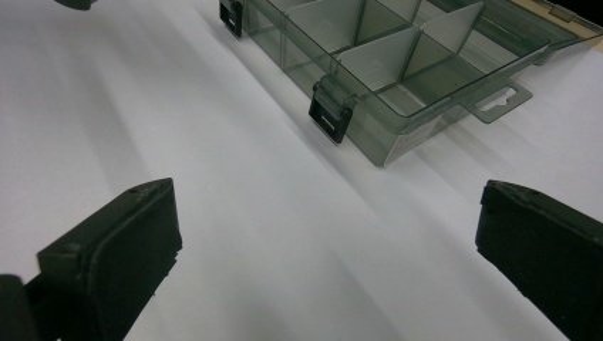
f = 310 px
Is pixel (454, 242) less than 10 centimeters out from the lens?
no
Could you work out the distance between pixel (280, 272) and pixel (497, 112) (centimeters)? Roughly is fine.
Somewhere around 13 centimeters.
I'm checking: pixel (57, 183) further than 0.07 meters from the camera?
yes
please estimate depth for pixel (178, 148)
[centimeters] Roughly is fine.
Around 17 centimeters.
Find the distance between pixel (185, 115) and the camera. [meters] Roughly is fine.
Pixel (185, 115) sits about 0.18 meters away.
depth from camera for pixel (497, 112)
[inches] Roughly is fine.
It's about 6 inches away.
